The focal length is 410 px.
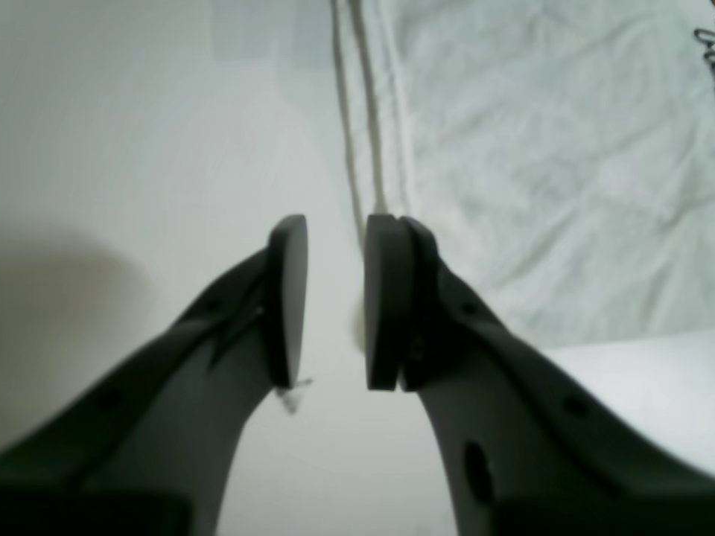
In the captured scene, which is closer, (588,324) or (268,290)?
(268,290)

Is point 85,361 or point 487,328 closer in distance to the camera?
point 487,328

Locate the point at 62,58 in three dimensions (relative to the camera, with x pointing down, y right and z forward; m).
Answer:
(-0.110, -0.155, 0.206)

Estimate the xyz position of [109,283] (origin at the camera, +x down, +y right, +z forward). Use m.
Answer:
(0.007, -0.115, 0.183)

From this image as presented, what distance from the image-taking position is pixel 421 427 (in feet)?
0.606

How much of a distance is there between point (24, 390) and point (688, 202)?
355 millimetres

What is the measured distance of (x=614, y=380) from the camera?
20.5 centimetres

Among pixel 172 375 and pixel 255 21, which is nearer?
pixel 172 375

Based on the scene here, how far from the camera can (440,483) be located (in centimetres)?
18.0

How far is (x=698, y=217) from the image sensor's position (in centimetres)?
23.7

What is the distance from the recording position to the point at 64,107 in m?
0.200

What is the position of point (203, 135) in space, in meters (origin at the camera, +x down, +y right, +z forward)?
(-0.068, -0.079, 0.204)

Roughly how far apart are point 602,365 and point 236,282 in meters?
0.194

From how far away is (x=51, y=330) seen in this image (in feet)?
0.576

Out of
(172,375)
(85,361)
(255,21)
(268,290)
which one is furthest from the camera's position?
(255,21)

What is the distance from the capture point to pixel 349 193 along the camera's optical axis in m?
0.206

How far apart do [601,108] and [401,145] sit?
130mm

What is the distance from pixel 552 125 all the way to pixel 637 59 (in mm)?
87

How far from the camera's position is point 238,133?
207mm

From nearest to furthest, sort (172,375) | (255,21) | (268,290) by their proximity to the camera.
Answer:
1. (172,375)
2. (268,290)
3. (255,21)

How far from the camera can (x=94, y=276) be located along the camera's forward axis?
0.183 m

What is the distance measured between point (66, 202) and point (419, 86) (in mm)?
192

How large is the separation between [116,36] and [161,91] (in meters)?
0.044
